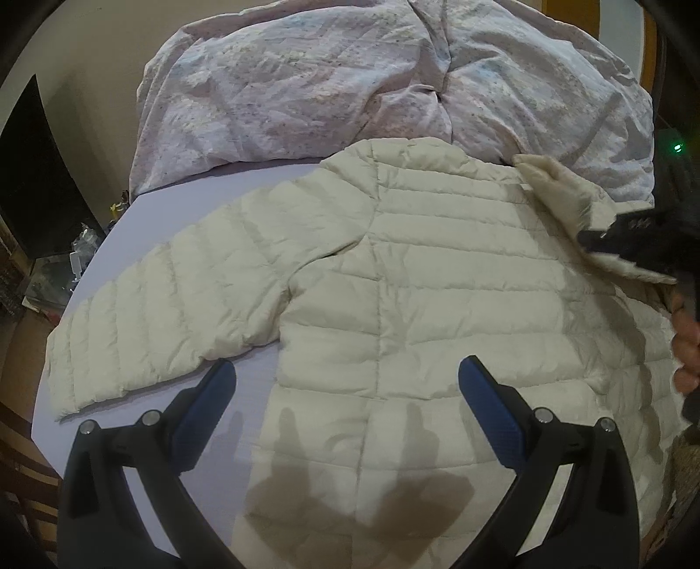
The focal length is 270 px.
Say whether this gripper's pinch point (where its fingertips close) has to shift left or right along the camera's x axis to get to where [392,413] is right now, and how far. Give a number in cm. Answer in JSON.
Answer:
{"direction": "right", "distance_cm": 2.7}

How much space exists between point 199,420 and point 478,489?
0.494 feet

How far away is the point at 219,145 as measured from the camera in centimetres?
34.1

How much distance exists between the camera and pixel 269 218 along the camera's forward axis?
9.94 inches

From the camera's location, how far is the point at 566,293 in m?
0.189

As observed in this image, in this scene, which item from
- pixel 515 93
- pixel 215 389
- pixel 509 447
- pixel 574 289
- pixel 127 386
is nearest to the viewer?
pixel 509 447

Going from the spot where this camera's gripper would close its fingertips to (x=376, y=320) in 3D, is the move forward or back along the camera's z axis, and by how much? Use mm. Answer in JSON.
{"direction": "forward", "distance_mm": 56}

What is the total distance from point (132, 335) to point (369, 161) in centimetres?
31.4

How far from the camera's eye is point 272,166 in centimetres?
37.5

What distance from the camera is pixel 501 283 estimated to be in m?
0.201

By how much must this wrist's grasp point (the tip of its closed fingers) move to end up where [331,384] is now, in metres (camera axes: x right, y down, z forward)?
(-0.010, 0.026, 0.028)

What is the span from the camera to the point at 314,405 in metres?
0.151

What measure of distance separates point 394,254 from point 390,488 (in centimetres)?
17.5

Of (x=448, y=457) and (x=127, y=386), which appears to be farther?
(x=127, y=386)

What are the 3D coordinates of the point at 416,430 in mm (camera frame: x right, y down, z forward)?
(40, 85, 138)

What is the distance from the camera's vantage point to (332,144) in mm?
349

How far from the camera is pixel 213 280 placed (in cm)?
21.6

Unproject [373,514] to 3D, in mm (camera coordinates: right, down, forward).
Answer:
(14, 128, 109)

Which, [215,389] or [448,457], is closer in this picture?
[215,389]

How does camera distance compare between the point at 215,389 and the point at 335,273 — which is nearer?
the point at 215,389

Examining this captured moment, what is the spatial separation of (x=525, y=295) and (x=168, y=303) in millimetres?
312

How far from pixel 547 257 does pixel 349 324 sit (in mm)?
213

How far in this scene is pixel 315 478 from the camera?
124 millimetres

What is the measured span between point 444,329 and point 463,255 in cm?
7.8

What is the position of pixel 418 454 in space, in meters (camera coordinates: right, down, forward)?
(0.040, 0.097, 0.129)

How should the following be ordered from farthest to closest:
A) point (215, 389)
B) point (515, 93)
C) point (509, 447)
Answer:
point (515, 93) → point (215, 389) → point (509, 447)

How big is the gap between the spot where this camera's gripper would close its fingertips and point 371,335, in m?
0.052
